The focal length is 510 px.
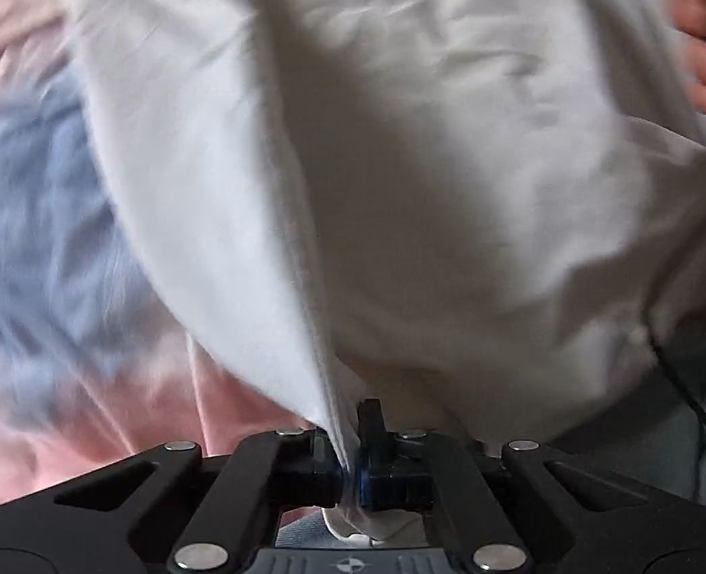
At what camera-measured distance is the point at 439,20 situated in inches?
9.63

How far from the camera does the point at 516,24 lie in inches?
8.93

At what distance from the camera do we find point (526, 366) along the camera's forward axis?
0.215 metres

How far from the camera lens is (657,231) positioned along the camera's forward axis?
19.9 cm

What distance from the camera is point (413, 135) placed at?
0.785 ft

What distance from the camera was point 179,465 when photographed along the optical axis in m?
0.084

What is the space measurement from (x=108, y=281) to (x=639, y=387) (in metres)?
0.278

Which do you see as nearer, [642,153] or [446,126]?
[642,153]

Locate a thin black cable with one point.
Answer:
(702, 412)

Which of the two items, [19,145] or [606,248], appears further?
[19,145]

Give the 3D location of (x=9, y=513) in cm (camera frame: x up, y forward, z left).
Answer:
(-3.6, 6.1, 5.5)

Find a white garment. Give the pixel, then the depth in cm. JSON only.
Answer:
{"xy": [391, 121], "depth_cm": 24.2}

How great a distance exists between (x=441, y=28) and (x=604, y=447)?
0.231 metres

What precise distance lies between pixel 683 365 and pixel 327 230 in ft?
0.672

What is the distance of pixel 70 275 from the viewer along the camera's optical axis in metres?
0.240

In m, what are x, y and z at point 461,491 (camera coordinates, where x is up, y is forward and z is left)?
(-0.034, 0.079, -0.018)

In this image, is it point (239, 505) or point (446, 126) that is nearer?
point (239, 505)

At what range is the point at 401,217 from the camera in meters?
0.234

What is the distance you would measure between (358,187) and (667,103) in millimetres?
186
